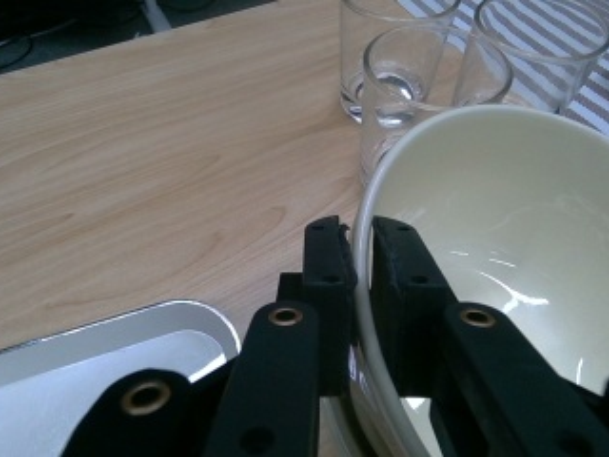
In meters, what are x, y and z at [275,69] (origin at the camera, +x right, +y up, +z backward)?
(-0.024, 0.132, -0.344)

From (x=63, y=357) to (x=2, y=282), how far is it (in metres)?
0.074

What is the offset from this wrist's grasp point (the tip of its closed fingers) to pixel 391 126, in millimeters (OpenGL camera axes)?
(30, 59, -92)

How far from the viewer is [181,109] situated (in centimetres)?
31.5

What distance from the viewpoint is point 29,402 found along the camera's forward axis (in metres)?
0.188

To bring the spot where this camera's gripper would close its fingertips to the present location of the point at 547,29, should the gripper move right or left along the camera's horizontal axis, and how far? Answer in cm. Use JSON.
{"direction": "right", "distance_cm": 13.8}

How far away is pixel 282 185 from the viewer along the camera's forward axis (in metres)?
0.269

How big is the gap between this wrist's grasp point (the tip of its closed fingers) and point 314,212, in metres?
0.144

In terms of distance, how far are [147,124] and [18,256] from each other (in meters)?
0.123

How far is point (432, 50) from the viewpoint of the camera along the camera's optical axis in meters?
0.243

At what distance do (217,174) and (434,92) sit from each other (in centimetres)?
17.8

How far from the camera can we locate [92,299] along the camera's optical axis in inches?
8.83

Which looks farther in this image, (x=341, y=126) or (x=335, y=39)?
(x=335, y=39)

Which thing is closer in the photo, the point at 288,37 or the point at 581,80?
the point at 581,80

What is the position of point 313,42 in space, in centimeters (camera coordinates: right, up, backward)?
(0.8, 16.5, -36.7)

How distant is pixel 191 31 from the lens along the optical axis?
38.0 centimetres

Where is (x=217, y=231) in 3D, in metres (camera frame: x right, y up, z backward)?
(-0.052, -0.002, -0.249)

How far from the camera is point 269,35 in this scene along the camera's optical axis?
0.375 m

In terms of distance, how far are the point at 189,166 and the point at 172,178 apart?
0.014 m

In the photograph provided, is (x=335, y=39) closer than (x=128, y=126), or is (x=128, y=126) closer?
(x=128, y=126)

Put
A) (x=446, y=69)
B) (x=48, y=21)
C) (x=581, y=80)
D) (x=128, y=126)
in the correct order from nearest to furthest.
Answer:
(x=581, y=80), (x=128, y=126), (x=446, y=69), (x=48, y=21)

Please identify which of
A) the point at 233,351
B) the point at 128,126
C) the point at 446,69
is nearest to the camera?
the point at 233,351

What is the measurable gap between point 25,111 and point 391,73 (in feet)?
0.893

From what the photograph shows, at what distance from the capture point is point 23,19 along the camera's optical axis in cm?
154.2

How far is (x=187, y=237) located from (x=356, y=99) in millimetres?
154

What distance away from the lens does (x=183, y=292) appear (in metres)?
0.226

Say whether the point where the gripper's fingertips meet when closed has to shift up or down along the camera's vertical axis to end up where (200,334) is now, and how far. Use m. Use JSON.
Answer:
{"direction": "down", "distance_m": 0.044}
